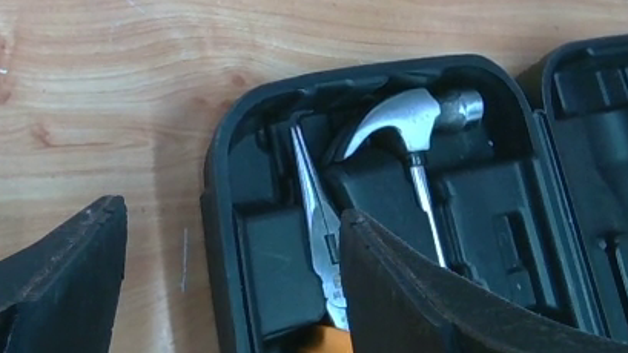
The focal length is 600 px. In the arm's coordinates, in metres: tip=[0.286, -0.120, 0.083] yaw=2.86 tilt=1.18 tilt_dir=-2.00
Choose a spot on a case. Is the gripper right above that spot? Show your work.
Case: pixel (573, 200)
Where the gripper would land: (163, 246)
Offset right in the picture ≈ 0.165 m
Offset up in the picture ≈ 0.026 m
Picture right, in the arm's axes = (cos(yaw), sin(yaw)) = (cos(2.86), sin(2.86)) = (-0.961, 0.278)
Picture up, in the arm's axes = (-sin(yaw), cos(yaw)) = (-0.278, -0.961)
Move = offset right × picture right + offset up × picture up = 0.165 × (-0.961, 0.278) + 0.026 × (-0.278, -0.961) = (-0.166, 0.021) m
Target = tip + move = (0.286, -0.120) + (-0.166, 0.021) = (0.120, -0.099) m
Distance to move = √((-0.166)² + 0.021²) = 0.167 m
Lined up (within 0.02 m)? 0.167 ≥ 0.02, so no
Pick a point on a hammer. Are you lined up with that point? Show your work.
Hammer: pixel (413, 114)
Where the gripper would land: (163, 246)
Offset right in the picture ≈ 0.090 m
Offset up in the picture ≈ 0.054 m
Picture right, in the arm's axes = (cos(yaw), sin(yaw)) = (cos(2.86), sin(2.86)) = (-0.961, 0.278)
Picture up, in the arm's axes = (-sin(yaw), cos(yaw)) = (-0.278, -0.961)
Move = offset right × picture right + offset up × picture up = 0.090 × (-0.961, 0.278) + 0.054 × (-0.278, -0.961) = (-0.102, -0.027) m
Target = tip + move = (0.286, -0.120) + (-0.102, -0.027) = (0.184, -0.147) m
Distance to move = √((-0.102)² + (-0.027)²) = 0.106 m
Lined up (within 0.02 m)? 0.106 ≥ 0.02, so no
